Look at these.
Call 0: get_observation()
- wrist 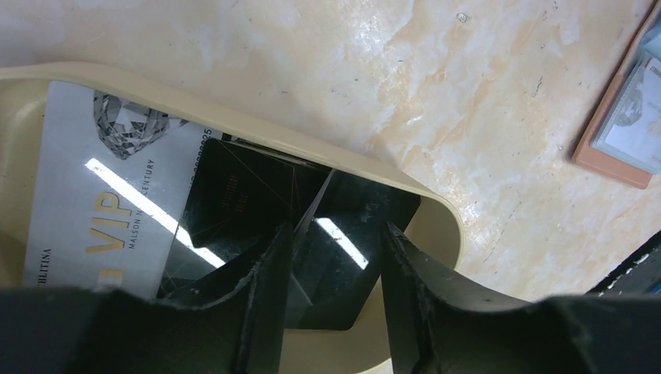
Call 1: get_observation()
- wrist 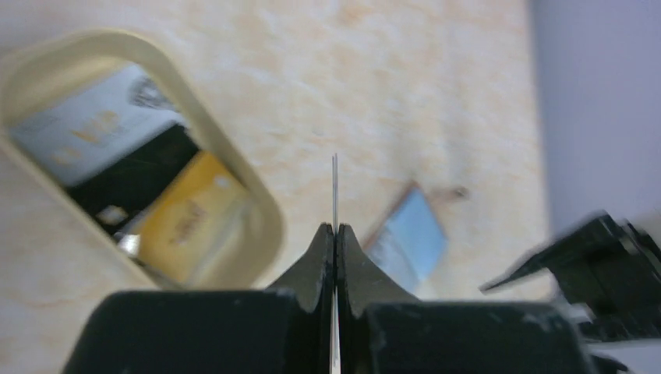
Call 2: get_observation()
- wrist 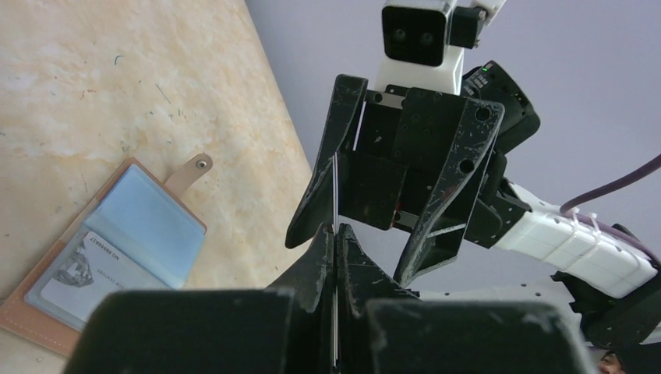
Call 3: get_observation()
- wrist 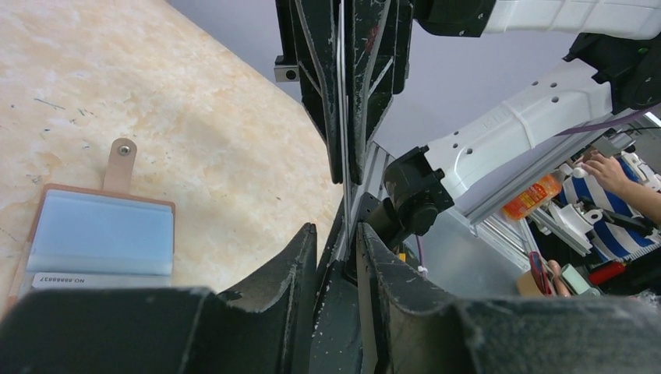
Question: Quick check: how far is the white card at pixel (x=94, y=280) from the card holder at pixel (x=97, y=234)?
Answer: ~39 millimeters

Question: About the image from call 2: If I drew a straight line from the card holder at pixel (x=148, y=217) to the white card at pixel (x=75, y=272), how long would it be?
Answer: Just about 74 millimeters.

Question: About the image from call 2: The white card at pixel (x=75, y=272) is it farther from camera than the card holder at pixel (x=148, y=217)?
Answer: No.

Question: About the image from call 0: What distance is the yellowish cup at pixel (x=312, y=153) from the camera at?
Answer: Depth: 116 millimeters.

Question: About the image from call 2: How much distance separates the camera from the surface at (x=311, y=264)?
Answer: About 96 millimeters.

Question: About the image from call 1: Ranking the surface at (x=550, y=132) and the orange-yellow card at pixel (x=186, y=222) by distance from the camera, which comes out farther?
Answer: The farther one is the surface at (x=550, y=132).

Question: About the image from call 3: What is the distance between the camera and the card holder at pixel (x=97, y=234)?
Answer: 268 millimeters from the camera.

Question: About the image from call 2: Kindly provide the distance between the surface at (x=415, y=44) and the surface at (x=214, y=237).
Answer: Close to 285 millimeters.

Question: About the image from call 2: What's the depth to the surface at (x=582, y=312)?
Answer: About 399 millimeters from the camera.

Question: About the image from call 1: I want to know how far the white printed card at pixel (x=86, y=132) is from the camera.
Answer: I'd estimate 215 millimeters.

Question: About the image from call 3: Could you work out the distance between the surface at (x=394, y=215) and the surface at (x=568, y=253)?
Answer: Roughly 1163 millimeters in a straight line.

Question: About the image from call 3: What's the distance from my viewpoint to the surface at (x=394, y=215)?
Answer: Roughly 454 millimeters.

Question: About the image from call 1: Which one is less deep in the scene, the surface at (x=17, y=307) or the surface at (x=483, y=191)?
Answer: The surface at (x=17, y=307), I think.

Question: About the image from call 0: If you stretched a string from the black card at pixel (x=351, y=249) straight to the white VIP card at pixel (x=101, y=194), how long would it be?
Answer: Straight line: 108 millimeters.

